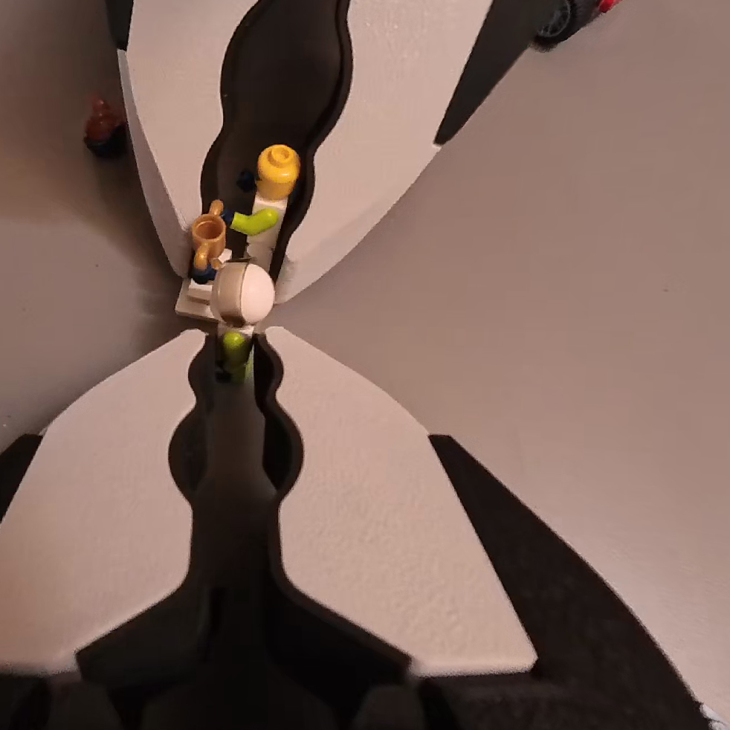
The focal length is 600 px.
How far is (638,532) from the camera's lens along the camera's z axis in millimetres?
164

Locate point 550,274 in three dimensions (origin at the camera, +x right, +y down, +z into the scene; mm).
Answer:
(49, -26, 188)

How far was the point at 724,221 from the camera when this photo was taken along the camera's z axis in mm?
209

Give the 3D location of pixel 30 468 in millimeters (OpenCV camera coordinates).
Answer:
(-49, 15, 79)

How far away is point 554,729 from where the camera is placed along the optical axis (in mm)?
62

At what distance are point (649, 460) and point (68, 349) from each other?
0.504 feet

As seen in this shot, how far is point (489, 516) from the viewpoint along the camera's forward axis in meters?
0.09

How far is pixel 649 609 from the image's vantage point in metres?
0.16

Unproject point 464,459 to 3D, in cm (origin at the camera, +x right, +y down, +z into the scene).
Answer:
(1.3, 1.5, 9.6)

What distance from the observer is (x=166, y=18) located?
11.7cm

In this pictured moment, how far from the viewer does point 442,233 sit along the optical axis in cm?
18.6

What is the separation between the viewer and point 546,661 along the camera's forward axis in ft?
0.23

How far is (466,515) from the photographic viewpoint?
8.6cm
